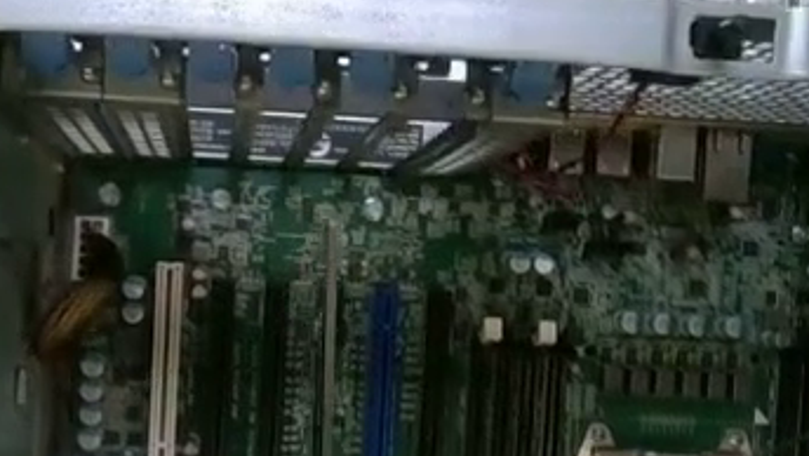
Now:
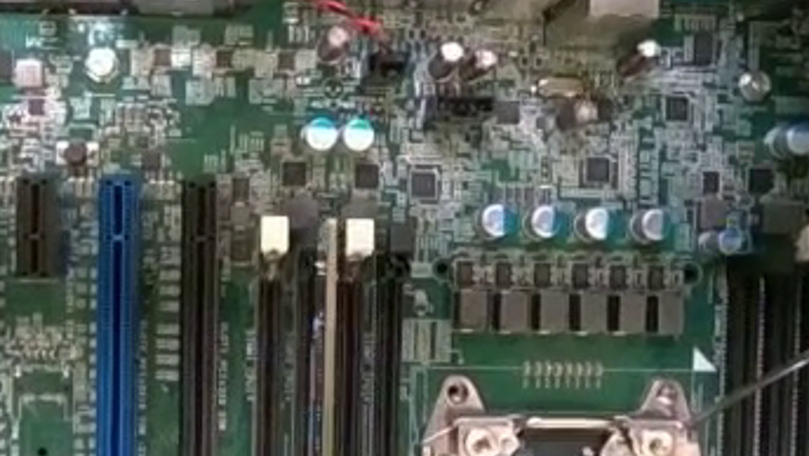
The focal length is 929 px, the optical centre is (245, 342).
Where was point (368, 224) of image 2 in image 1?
[552, 325]
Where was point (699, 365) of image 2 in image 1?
[758, 420]
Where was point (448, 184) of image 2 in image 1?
[596, 295]
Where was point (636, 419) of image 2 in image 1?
[716, 455]
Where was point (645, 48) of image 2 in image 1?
[733, 211]
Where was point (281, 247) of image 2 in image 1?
[496, 338]
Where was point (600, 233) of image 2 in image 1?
[698, 333]
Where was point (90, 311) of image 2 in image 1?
[359, 372]
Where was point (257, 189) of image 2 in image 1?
[471, 294]
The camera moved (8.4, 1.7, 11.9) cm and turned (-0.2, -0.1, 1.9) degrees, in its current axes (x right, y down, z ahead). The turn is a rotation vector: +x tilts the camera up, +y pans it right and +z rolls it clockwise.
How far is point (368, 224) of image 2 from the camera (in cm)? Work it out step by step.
Same point in image 1: (552, 325)
Lens distortion: small
With the camera's turn undone = (552, 325) rotated by (0.2, 0.1, -1.9) degrees = (553, 312)
Shift in x = 553 - 368 = 185 px
Pixels from centre = 553 - 245 = 308 px
Depth = (focal length * move right - pixels from centre * move ahead) / shift = (929 * 8.4 - 308 * 11.9) / 185 = (7803.6 - 3665.2) / 185 = 4138.4 / 185 = 22.4 cm
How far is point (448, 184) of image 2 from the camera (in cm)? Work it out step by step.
Same point in image 1: (596, 295)
Lens distortion: small
With the camera's turn undone = (596, 295) rotated by (0.2, 0.1, -1.9) degrees = (596, 280)
Shift in x = 596 - 448 = 148 px
Pixels from centre = 596 - 245 = 351 px
Depth = (focal length * move right - pixels from centre * move ahead) / shift = (929 * 8.4 - 351 * 11.9) / 148 = (7803.6 - 4176.9) / 148 = 3626.7 / 148 = 24.5 cm
